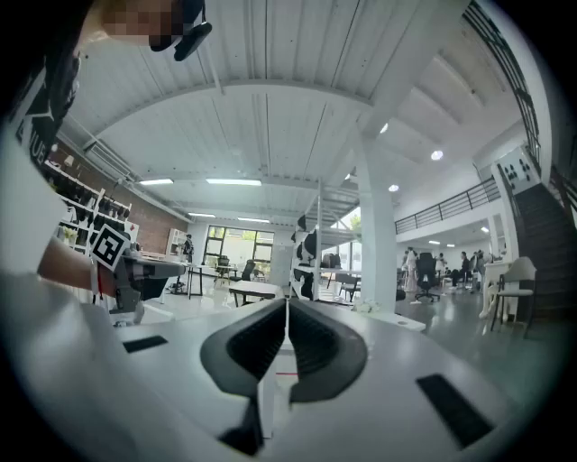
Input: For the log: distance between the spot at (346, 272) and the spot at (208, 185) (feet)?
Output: about 12.8 feet
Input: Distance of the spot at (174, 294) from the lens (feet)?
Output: about 7.9 feet
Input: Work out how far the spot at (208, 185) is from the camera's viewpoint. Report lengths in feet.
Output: about 10.9 feet
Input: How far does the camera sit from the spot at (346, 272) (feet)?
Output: about 4.1 feet
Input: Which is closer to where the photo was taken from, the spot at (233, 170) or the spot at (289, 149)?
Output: the spot at (289, 149)
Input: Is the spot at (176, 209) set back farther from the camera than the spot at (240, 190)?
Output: yes
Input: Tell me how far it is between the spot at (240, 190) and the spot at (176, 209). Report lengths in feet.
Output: about 10.9 feet
